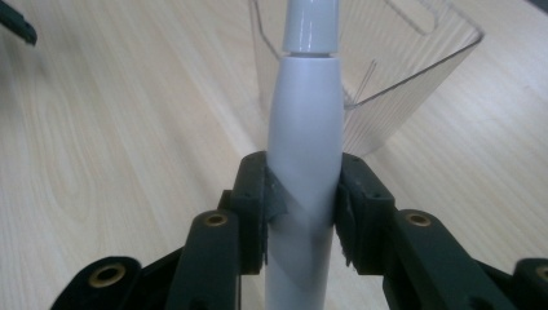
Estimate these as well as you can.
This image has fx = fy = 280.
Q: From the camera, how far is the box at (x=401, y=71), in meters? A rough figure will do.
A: About 0.20 meters.
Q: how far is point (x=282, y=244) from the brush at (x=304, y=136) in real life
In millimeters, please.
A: ~39 millimeters
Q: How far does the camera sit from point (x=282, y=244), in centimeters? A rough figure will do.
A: Looks like 9 centimeters.
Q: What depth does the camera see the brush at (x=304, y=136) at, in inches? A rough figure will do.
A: 3 inches or so.
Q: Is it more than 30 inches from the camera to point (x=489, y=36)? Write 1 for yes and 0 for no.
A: 0
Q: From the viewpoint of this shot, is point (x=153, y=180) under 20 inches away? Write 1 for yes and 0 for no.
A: 1
